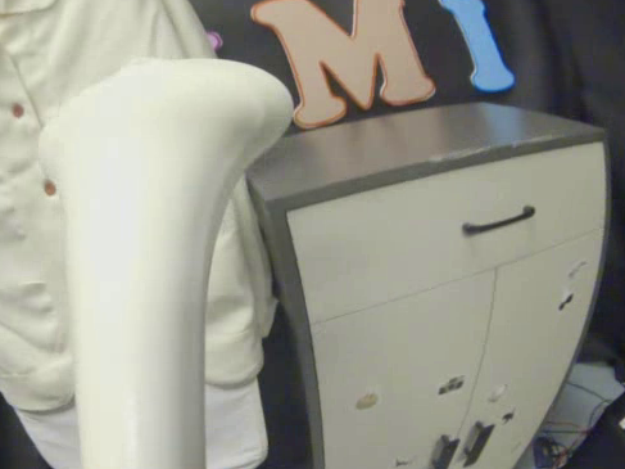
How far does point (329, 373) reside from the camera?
476 mm

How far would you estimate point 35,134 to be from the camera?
1.115ft

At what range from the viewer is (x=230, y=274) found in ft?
1.34

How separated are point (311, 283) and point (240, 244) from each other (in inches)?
3.26

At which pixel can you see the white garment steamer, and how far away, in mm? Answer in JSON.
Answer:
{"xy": [141, 345], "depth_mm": 81}

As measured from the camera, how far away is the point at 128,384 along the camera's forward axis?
0.08m

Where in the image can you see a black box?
(603, 465)

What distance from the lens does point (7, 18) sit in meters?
0.30

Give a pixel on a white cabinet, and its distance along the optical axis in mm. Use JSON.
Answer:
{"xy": [448, 330], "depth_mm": 501}

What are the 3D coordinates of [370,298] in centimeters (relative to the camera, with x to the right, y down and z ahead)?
(6.4, 7.5, 44.7)

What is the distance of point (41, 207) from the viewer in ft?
1.17

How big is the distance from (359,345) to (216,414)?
19.4 centimetres

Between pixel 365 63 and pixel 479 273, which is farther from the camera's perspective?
pixel 365 63

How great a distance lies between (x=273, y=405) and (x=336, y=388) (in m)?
0.15

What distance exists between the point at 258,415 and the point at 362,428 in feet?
0.55

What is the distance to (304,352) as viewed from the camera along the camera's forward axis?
0.46 m

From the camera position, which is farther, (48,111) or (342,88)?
(342,88)

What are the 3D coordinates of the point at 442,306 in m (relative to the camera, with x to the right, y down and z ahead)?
(0.159, 0.087, 0.481)

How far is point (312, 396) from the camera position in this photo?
1.604 feet
